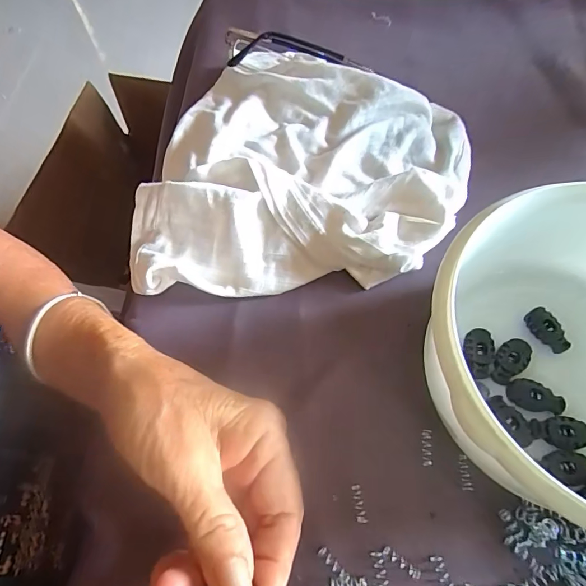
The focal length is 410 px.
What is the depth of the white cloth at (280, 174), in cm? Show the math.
Edge pixels: (136, 189), (466, 189)
Physical span: about 23.4 cm
Apparent span = 466 - 136 = 330 px
Distance = focal length * physical span / apparent span = 410 * 23.4 / 330 = 29.1 cm
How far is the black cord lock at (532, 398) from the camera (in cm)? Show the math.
Edge pixels: (506, 386), (565, 409)
Physical span: about 3.6 cm
Apparent span = sqrt((565 - 506)^2 + (409 - 386)^2) = 63 px
Distance = focal length * physical span / apparent span = 410 * 3.6 / 63 = 23.4 cm
